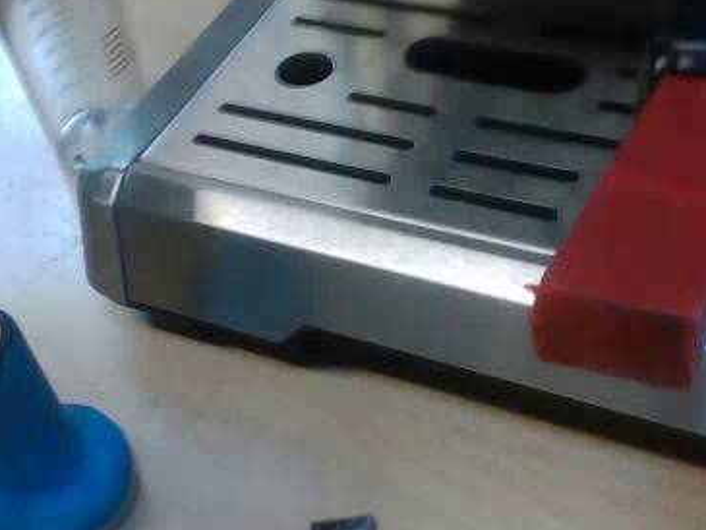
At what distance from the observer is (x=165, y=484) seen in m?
0.340

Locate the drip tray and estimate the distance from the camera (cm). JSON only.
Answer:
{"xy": [294, 254], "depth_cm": 32.9}

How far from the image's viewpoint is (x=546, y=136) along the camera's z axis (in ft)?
1.112

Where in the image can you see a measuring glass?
(43,2)

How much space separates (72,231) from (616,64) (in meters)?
0.198

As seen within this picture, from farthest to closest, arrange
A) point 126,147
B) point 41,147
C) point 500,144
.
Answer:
point 41,147 → point 126,147 → point 500,144

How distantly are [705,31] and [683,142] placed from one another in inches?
0.80

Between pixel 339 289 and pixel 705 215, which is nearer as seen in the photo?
pixel 705 215

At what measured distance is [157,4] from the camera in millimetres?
531

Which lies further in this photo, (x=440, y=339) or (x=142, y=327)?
(x=142, y=327)

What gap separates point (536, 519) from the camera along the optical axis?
1.032ft

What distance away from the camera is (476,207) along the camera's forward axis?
0.322 m

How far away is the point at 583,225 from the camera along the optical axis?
0.165 meters

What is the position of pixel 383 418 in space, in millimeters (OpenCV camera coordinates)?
(9, 45, 346)

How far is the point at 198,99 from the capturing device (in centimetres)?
37.6

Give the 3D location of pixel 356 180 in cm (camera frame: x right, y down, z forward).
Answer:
(0.1, -2.4, 33.7)

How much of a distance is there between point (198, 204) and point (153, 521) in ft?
0.304

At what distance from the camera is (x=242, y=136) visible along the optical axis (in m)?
0.359

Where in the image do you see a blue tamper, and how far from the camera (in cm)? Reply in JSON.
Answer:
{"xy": [24, 447], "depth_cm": 30.9}

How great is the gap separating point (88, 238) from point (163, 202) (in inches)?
1.39
